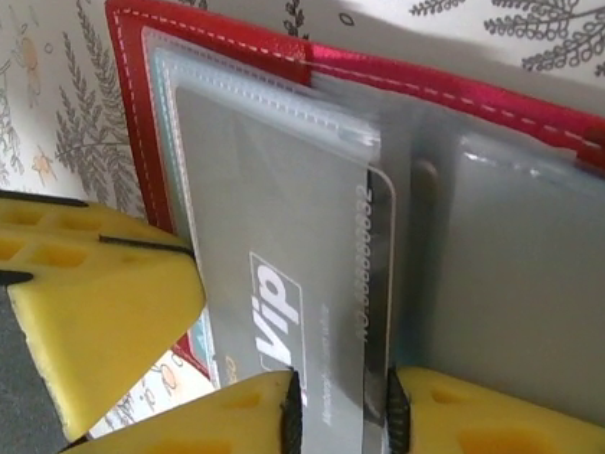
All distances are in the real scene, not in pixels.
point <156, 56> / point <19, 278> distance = 4.9 cm
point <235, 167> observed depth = 10.1 cm
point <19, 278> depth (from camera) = 10.9 cm
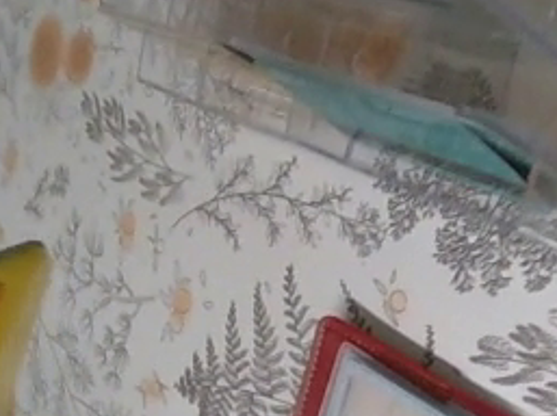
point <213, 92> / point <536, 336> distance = 18.8 cm
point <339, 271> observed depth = 30.1 cm
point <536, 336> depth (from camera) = 23.5 cm
